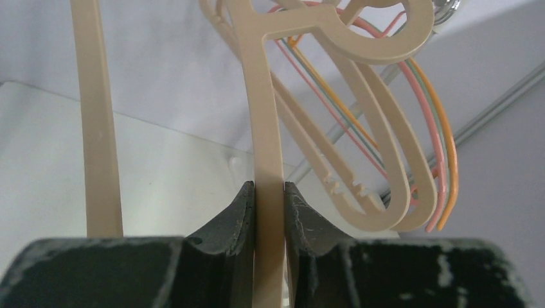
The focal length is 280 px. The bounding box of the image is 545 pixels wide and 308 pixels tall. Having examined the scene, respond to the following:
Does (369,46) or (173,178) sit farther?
(173,178)

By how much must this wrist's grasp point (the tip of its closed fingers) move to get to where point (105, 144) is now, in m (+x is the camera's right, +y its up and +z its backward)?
(-0.093, 0.024, -0.004)

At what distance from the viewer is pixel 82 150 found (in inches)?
21.99

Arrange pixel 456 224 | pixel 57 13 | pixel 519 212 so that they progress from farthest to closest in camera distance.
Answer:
1. pixel 456 224
2. pixel 519 212
3. pixel 57 13

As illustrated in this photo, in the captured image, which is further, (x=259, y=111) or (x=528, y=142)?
(x=528, y=142)

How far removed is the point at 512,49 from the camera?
2.248 ft

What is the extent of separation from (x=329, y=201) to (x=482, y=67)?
1.795ft

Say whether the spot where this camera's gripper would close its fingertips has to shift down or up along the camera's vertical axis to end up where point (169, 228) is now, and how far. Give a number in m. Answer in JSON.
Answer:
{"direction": "down", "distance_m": 0.126}

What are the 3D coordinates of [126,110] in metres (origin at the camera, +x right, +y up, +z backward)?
(-0.358, 0.108, -0.666)

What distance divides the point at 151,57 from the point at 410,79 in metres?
0.509

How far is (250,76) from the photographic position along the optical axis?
0.484ft

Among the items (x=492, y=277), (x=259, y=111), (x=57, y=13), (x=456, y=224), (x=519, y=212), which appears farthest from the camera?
(x=456, y=224)

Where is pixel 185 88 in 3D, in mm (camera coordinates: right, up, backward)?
(-206, 156, -642)

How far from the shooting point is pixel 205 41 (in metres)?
0.571

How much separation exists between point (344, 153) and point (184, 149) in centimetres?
48.1

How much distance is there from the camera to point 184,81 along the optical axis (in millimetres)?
630

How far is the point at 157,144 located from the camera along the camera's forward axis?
666 mm

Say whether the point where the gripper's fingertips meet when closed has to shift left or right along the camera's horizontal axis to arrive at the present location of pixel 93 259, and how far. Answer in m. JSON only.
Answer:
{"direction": "left", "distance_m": 0.020}

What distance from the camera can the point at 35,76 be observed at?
1.909 feet

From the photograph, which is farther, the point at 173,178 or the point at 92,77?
the point at 173,178

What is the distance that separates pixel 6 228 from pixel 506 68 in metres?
1.118

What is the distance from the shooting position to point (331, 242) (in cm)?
7.3

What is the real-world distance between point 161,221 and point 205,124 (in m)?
0.283

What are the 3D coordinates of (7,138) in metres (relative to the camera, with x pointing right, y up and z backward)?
(-0.488, 0.031, -0.502)

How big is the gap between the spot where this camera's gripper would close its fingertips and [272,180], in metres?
0.010

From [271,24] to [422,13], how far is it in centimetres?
8.4

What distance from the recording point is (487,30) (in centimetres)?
63.9
